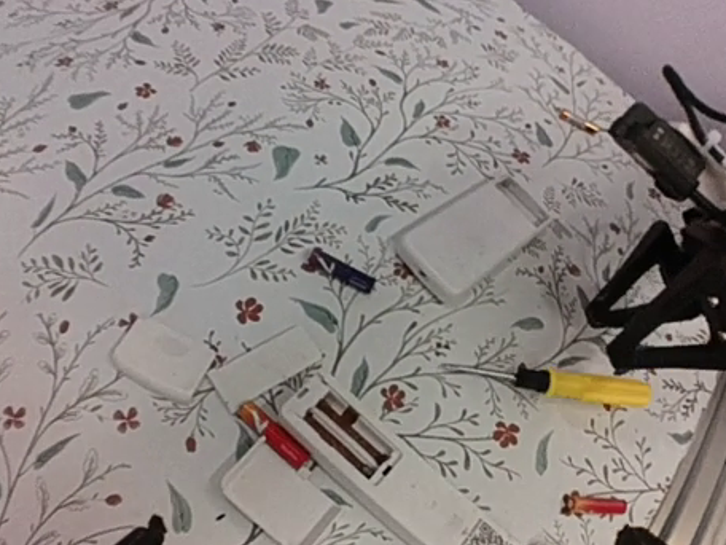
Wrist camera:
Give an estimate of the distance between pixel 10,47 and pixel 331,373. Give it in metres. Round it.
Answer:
0.38 m
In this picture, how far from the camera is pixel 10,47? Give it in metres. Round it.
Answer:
It's roughly 0.37 m from the lens.
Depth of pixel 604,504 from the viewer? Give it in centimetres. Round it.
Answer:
Looks like 30 cm.
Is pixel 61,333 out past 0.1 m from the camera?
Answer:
yes
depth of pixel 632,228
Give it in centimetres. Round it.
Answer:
About 46 cm from the camera.
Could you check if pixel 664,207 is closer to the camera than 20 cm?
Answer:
no
